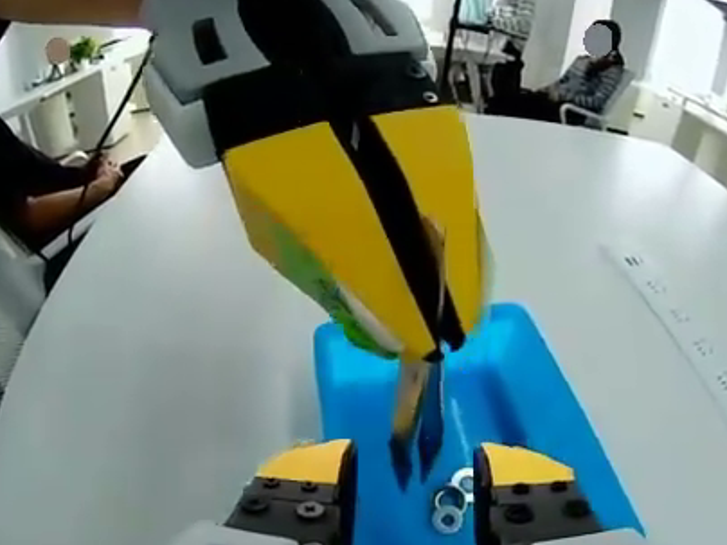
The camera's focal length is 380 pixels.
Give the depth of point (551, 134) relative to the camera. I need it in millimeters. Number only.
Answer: 641
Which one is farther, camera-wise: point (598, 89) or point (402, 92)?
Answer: point (598, 89)
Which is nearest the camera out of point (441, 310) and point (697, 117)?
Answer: point (441, 310)
